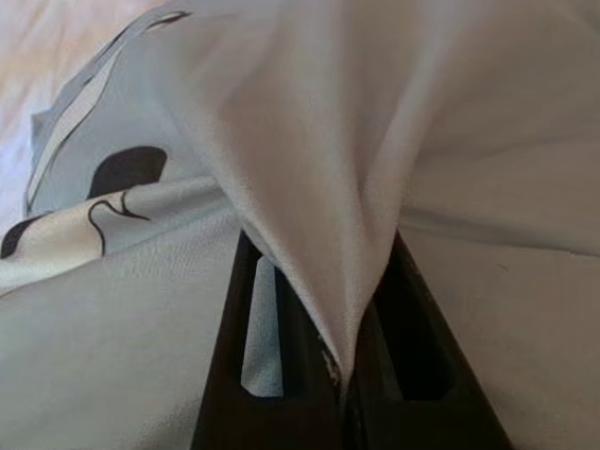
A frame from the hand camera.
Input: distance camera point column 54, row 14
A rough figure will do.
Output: 76 centimetres.
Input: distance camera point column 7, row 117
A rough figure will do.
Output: 68 centimetres.
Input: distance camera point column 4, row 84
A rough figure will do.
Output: 71 centimetres.
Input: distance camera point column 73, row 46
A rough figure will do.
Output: 72 centimetres.
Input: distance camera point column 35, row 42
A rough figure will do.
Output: 73 centimetres.
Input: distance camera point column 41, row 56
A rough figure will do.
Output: 72 centimetres.
